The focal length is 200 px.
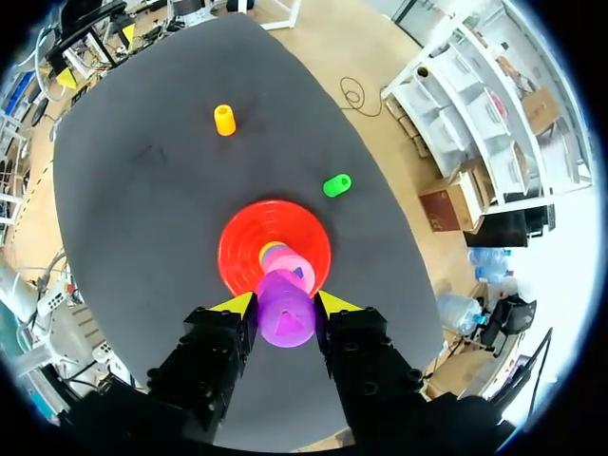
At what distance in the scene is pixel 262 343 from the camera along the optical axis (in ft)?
0.962

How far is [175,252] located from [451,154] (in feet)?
5.962

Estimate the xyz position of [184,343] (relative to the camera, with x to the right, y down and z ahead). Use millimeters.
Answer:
(-45, 51, 64)

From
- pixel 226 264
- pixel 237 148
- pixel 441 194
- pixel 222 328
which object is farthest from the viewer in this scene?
pixel 441 194

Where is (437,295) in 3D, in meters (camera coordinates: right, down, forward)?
(1.189, 0.608, 1.252)

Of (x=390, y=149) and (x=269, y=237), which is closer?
(x=269, y=237)

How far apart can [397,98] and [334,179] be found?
4.740 ft

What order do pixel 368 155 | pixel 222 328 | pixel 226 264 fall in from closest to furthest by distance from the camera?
pixel 222 328 → pixel 226 264 → pixel 368 155

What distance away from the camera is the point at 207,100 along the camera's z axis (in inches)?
12.04

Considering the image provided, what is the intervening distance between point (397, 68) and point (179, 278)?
2357 millimetres

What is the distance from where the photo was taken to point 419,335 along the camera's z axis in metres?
0.355

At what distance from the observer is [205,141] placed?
301 millimetres

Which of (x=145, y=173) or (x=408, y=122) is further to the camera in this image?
(x=408, y=122)

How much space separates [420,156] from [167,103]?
163.1 centimetres

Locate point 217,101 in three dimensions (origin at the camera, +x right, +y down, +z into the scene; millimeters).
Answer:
(-142, -227, 309)

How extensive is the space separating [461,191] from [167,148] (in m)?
1.374

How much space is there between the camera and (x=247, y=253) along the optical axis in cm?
27.9

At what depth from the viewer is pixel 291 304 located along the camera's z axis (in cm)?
10.1

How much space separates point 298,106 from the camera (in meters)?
0.337

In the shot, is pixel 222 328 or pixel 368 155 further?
pixel 368 155

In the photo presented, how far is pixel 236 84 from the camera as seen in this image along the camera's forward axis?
12.52 inches

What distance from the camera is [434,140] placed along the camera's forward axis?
1118 mm

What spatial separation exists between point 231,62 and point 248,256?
405mm
